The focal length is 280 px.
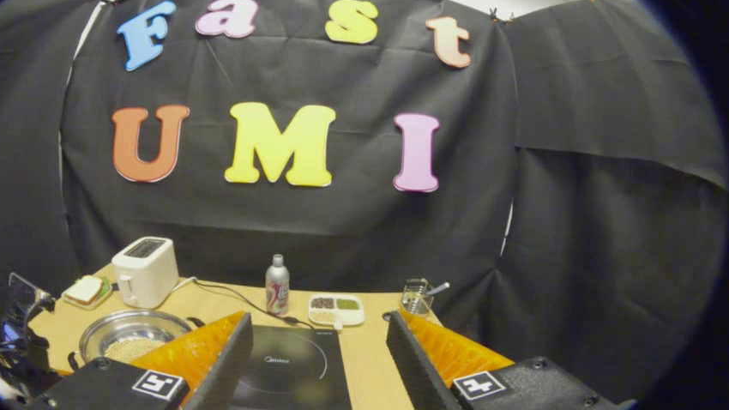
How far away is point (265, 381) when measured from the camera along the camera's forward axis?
1.294 feet

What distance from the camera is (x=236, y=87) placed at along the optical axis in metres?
0.825

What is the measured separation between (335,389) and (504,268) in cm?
89.9

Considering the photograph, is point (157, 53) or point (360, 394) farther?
point (157, 53)

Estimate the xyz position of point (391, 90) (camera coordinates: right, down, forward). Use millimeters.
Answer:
(115, -482, 961)

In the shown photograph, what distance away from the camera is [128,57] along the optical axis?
0.658 m

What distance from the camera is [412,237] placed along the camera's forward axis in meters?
1.032

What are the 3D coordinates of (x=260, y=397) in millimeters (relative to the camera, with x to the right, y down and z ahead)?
(-162, 383, 346)

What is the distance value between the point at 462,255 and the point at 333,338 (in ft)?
2.281

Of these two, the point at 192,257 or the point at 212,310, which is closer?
the point at 212,310

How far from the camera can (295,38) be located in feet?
2.791

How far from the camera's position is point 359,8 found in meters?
0.893

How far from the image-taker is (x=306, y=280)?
986mm

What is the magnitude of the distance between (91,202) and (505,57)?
194.6 centimetres

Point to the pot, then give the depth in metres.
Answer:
(131, 335), 0.391 metres

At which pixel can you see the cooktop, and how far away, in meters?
[286, 393], 0.371 meters

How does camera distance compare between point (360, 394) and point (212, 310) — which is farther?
point (212, 310)

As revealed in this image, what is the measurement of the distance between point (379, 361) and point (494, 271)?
2.518 feet

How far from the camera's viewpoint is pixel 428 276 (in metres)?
1.071
